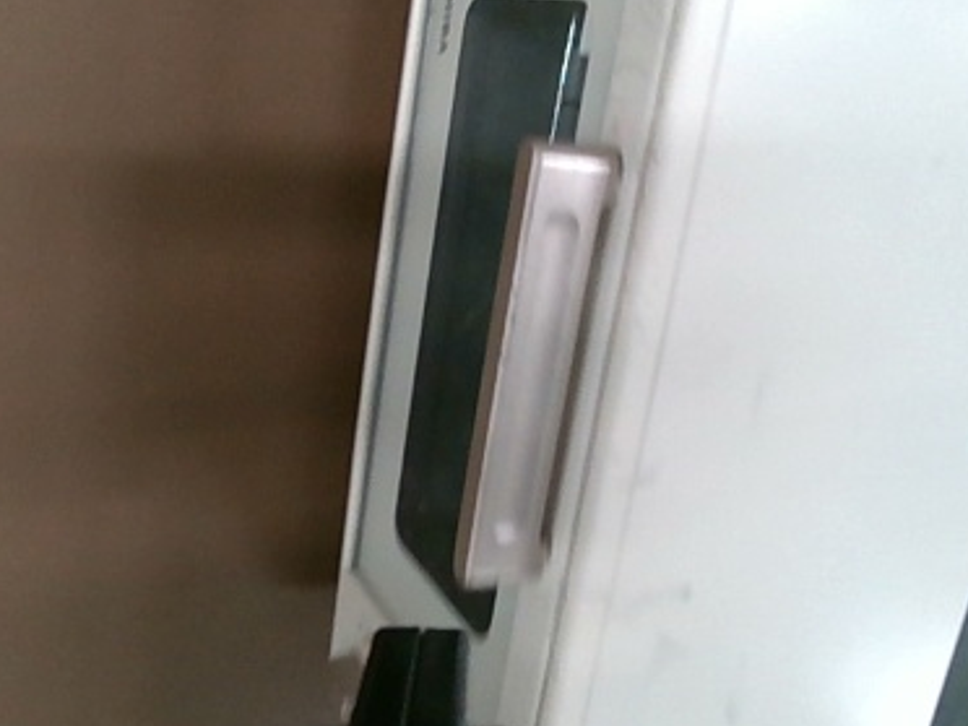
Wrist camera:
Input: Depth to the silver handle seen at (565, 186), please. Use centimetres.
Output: 27.7
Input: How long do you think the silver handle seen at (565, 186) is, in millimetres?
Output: 133
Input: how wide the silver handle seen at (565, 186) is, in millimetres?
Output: 25
